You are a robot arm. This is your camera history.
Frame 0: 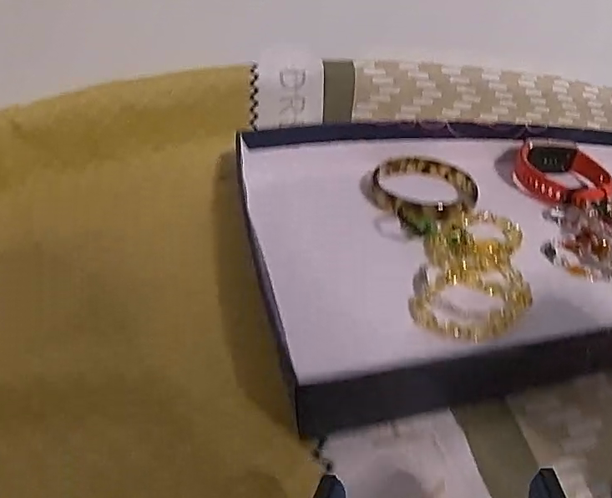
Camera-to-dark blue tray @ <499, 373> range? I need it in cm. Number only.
16.4
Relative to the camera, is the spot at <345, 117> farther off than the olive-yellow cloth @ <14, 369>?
yes
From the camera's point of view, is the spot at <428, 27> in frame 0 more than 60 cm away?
no
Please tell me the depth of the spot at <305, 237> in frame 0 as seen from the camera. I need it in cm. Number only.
24.9
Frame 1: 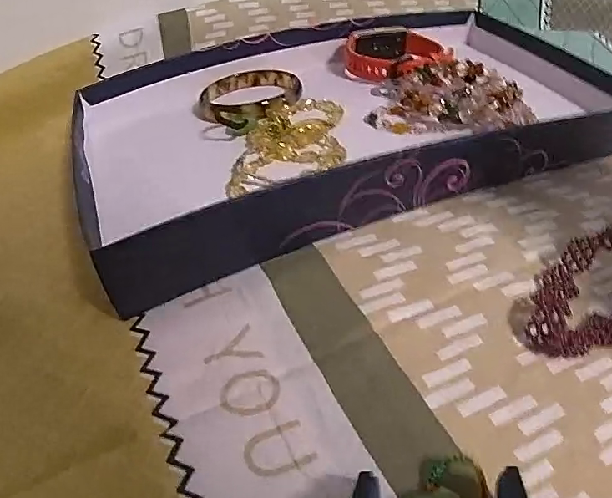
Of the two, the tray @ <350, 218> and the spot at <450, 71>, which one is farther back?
spot at <450, 71>
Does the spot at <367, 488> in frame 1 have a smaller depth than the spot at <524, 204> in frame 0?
yes
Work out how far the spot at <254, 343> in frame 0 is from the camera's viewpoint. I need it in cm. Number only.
20.0
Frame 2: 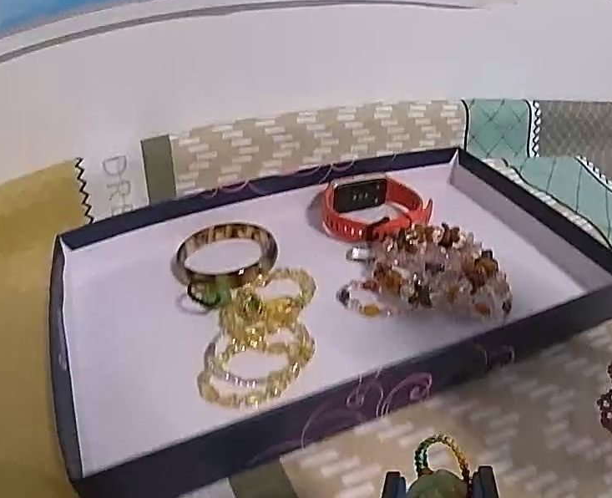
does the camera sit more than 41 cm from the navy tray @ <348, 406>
no
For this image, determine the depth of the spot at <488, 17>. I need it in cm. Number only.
44.8
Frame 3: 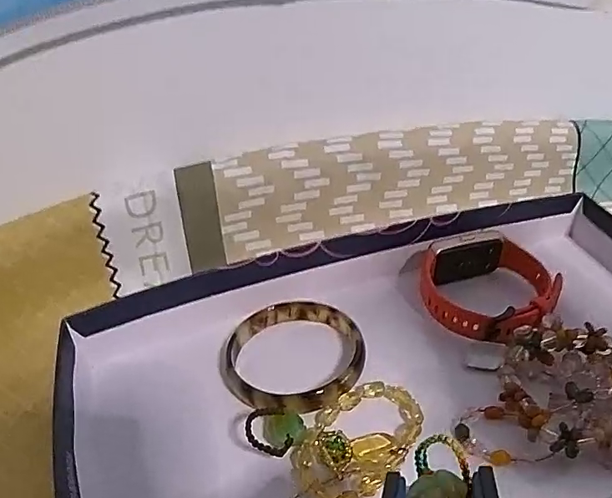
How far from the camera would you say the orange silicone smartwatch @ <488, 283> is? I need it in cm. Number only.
25.7
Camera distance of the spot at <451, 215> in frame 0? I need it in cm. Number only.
26.3
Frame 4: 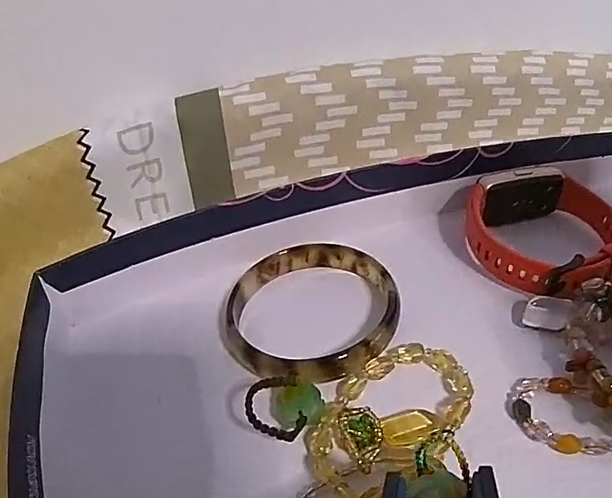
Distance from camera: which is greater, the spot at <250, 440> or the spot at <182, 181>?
spot at <182, 181>
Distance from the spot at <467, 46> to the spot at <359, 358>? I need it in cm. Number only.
21.6
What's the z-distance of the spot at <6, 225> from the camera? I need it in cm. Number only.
24.3
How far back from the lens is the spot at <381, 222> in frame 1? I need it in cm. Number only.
20.8
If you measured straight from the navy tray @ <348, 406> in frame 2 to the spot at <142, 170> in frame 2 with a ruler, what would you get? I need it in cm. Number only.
26.7
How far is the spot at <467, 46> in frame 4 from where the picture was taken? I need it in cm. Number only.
28.4
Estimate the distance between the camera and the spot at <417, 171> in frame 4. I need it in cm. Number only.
20.9
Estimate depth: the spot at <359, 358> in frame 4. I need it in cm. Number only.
15.9
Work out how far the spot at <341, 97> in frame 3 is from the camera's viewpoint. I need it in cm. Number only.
31.9
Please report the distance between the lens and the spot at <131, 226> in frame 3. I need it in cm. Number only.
29.5
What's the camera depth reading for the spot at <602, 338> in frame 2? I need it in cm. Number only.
24.4
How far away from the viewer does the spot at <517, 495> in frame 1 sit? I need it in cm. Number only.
8.9
